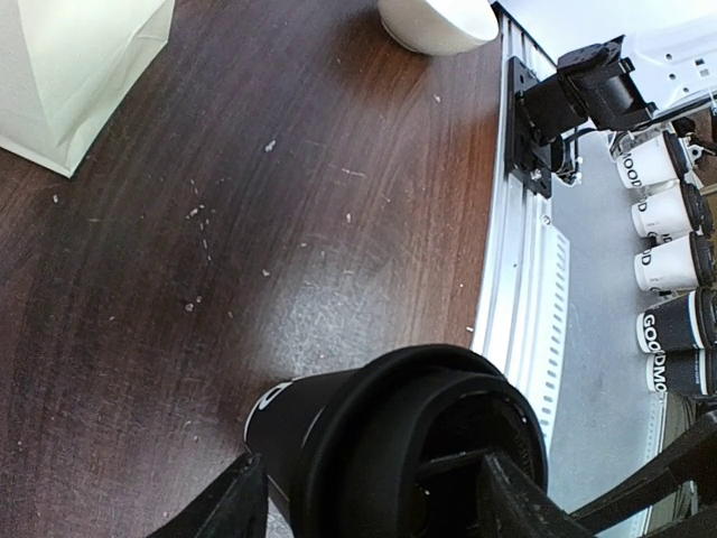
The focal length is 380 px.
So how far away from us is pixel (328,18) in this picture? A rough figure will do. -> approximately 0.25 m
How far does the camera sit from pixel (301,503)? A rough figure will do. -> approximately 0.07 m
If I'm looking through this camera, how far away is pixel (151,283)? A rough figure will do. -> approximately 0.16 m
Which sits closer to the camera, pixel (80,77) or pixel (468,82), in this frame? -> pixel (80,77)
